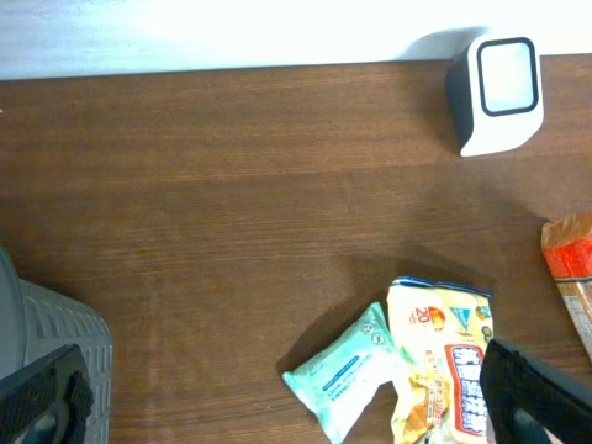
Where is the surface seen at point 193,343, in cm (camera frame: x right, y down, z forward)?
(-11.4, 13.4, 43.8)

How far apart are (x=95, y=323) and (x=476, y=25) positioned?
1.780ft

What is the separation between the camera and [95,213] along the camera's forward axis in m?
0.461

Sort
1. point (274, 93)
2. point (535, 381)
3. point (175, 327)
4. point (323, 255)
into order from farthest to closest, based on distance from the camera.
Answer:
point (274, 93) > point (323, 255) > point (175, 327) > point (535, 381)

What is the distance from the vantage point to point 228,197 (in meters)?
0.479

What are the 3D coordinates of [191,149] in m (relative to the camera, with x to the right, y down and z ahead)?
(-0.128, -0.088, 0.489)

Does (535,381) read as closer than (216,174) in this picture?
Yes

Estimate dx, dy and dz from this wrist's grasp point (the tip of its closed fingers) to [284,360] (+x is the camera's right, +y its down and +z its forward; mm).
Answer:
(-10, 120, 348)

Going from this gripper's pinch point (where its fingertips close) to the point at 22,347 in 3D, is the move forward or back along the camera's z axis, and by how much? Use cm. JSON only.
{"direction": "forward", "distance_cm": 9.4}

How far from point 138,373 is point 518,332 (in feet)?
1.431

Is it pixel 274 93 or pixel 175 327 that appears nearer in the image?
pixel 175 327

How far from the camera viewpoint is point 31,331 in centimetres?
24.1

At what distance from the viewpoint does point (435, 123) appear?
52.5cm

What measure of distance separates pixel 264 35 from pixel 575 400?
0.476m

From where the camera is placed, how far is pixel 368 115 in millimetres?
519

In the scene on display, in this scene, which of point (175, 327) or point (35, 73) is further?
point (35, 73)

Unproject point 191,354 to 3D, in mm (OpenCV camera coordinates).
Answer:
(-115, 146, 436)

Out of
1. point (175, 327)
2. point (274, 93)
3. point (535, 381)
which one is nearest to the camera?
point (535, 381)

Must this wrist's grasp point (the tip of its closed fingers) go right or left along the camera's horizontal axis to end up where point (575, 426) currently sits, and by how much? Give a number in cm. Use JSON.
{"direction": "right", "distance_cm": 4.9}

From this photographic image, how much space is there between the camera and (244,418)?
0.426m

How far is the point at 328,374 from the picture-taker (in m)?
0.420

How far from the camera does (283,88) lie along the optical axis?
0.518m

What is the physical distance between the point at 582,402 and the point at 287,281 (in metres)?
0.401

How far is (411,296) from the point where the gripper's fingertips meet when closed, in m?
0.355

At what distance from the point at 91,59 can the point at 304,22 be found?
0.258 metres

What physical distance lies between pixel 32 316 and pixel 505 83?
50.6cm

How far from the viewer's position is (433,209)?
0.499 m
